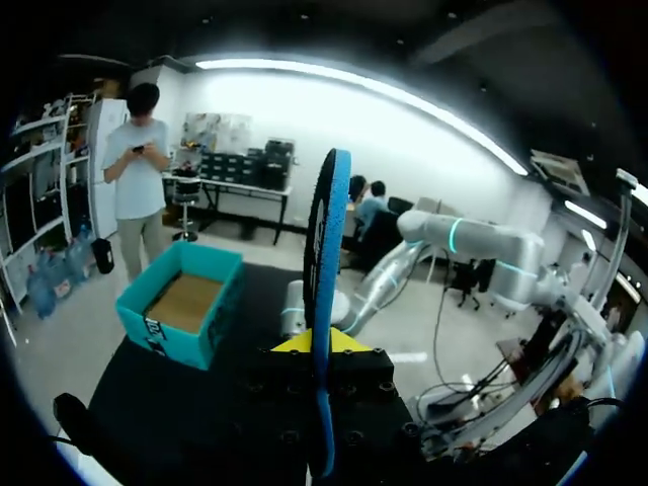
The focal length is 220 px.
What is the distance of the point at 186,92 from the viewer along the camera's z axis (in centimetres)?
223.3

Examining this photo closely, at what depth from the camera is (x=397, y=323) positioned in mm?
2022

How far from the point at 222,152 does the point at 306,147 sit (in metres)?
1.180

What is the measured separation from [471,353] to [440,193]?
2569mm

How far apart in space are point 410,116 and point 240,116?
8.420ft

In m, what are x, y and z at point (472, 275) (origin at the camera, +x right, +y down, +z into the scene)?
(2.290, 0.424, 2.725)

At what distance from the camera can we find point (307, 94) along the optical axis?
2.483 meters

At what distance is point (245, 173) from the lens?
8.317 feet

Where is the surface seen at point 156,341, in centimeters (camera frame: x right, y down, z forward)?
(-43.3, 24.0, 38.5)

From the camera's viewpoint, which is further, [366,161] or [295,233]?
[295,233]

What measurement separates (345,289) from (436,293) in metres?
1.484

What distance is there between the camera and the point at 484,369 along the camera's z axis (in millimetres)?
1521

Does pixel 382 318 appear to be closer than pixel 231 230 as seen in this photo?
Yes

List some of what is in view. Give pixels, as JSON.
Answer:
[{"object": "insole", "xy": [326, 254]}]

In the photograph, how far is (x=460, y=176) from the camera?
120.34 inches

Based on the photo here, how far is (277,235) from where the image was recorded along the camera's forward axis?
3114 millimetres

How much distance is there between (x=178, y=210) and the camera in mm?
2650

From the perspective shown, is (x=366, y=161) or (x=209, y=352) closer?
(x=209, y=352)
